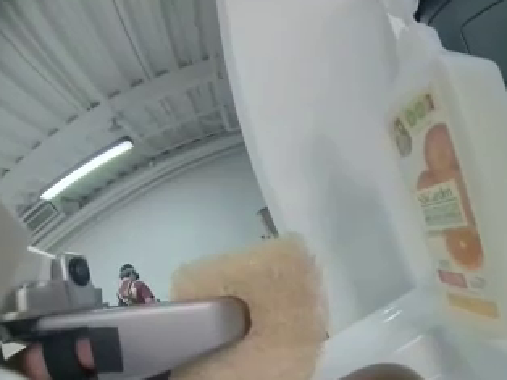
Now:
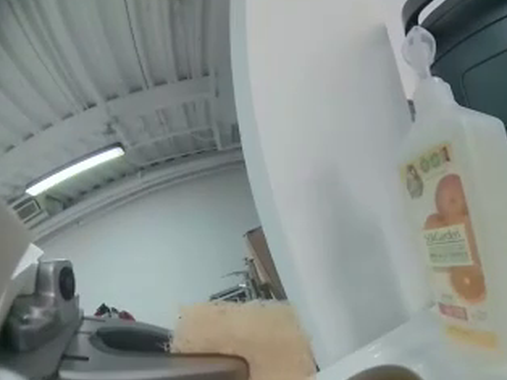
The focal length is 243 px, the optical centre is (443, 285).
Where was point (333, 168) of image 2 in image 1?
[324, 135]
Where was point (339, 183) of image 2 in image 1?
[332, 150]
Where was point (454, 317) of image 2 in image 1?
[453, 285]
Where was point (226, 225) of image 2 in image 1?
[242, 205]
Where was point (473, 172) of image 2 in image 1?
[462, 119]
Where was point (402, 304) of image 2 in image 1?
[406, 274]
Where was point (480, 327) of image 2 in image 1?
[479, 296]
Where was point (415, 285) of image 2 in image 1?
[419, 253]
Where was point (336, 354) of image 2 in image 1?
[339, 324]
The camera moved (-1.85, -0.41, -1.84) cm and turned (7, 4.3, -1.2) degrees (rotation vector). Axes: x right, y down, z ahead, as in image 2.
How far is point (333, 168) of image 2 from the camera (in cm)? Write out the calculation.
Match in image 1: (324, 135)
Lens distortion: too large to triangulate
Depth ≈ 27.7 cm
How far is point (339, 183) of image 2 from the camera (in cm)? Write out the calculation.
Match in image 1: (332, 150)
Lens distortion: too large to triangulate
Depth ≈ 28.4 cm
